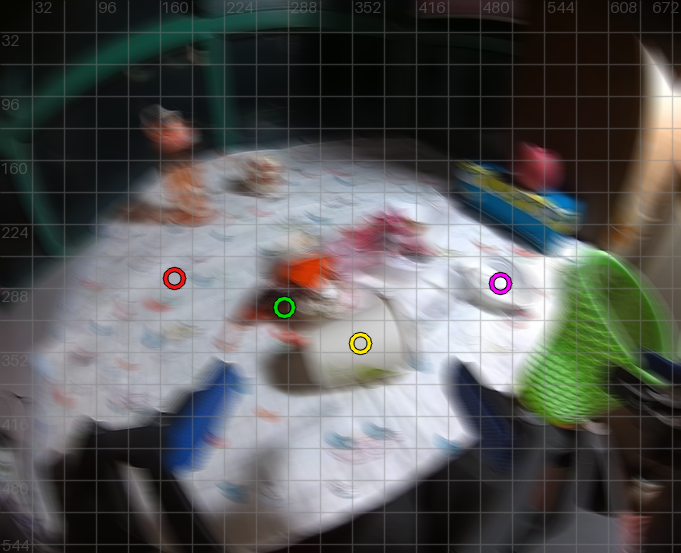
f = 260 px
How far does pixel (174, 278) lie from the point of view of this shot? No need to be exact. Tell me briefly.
Roughly 34 centimeters from the viewpoint.
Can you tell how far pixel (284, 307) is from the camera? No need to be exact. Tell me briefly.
The camera is 27 centimeters from pixel (284, 307).
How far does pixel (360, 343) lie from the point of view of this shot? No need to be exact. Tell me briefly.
21 centimeters from the camera.
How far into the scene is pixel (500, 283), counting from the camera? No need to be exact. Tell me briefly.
Its depth is about 31 centimeters.
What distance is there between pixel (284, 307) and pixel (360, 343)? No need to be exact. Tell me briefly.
The distance is about 11 centimeters.
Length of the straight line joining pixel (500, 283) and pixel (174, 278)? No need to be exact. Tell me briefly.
They're about 47 centimeters apart.
